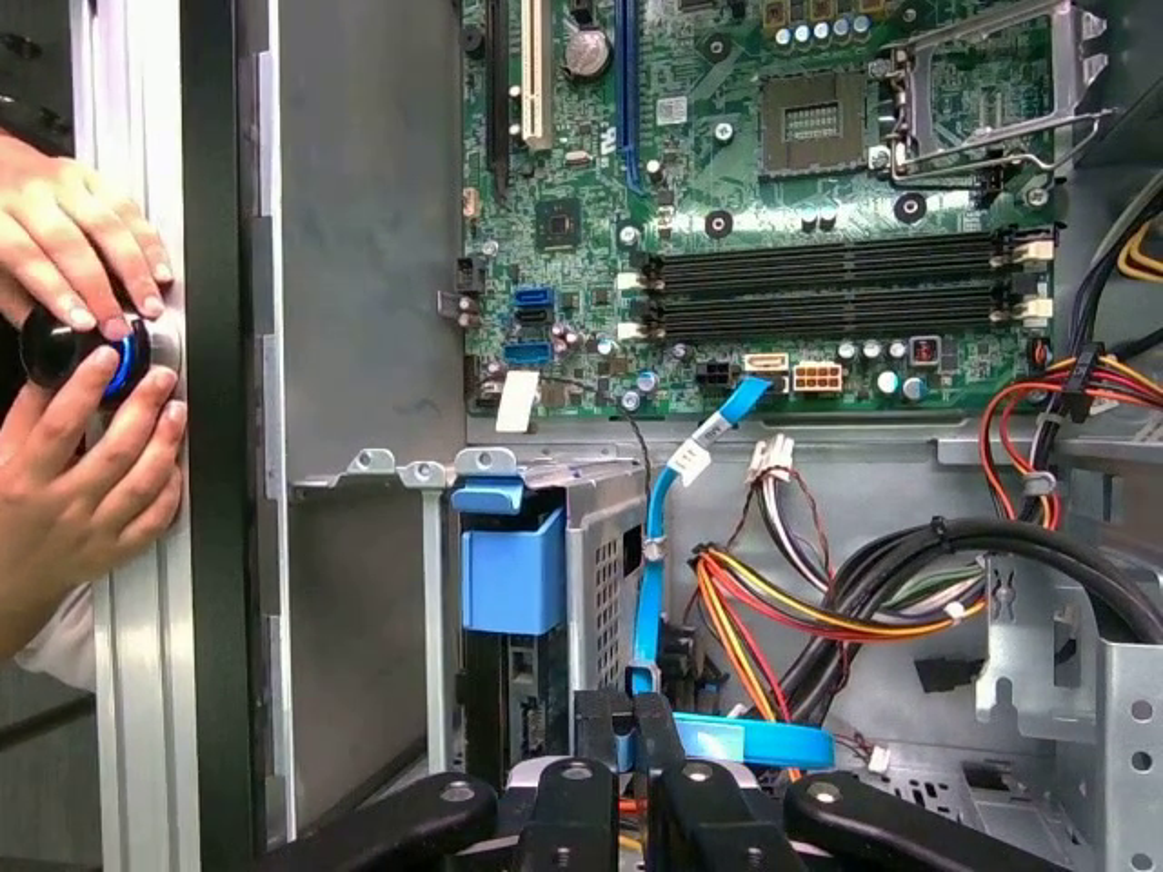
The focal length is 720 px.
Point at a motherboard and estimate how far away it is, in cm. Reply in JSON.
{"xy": [700, 209], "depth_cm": 31.0}
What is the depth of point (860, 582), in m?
0.258
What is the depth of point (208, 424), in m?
0.195
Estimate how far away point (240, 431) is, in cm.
19.3
